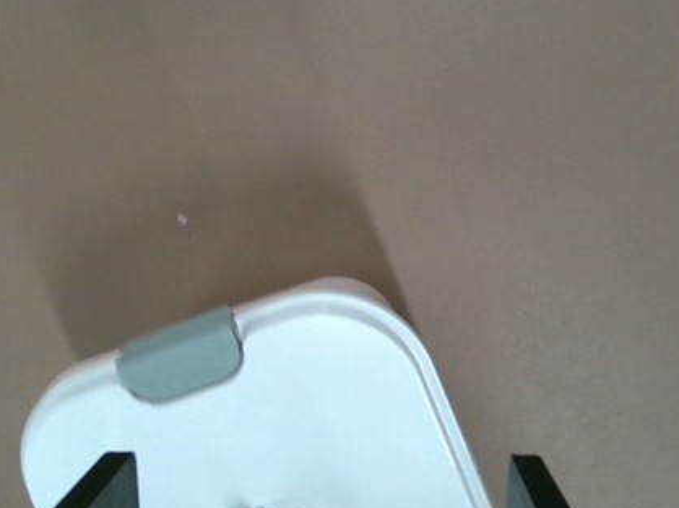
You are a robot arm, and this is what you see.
camera-to-point at (x=363, y=51) distance	432 millimetres
the box at (x=309, y=424) depth	323 millimetres
camera proximity the point at (x=439, y=164) vs the point at (x=278, y=359)	The point at (x=278, y=359)
estimated 3D distance, the box at (x=309, y=424) to the point at (x=439, y=164)	211 millimetres
the point at (x=229, y=172) distance to camera	458 millimetres
